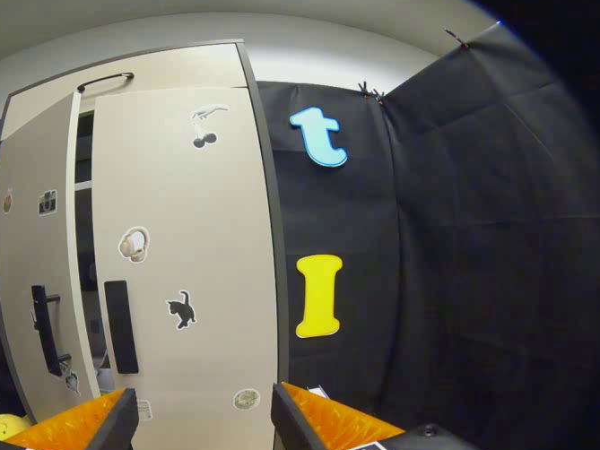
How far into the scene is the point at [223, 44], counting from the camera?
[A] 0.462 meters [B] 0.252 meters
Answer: [A]
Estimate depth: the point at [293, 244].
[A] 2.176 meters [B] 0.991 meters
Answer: [B]
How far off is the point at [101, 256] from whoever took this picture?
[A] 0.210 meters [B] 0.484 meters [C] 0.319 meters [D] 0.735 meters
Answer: [C]
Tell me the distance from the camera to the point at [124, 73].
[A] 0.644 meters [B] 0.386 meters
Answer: [B]
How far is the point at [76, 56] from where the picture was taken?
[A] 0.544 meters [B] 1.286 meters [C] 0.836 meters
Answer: [C]
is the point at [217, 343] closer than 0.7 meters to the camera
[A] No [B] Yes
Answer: [B]
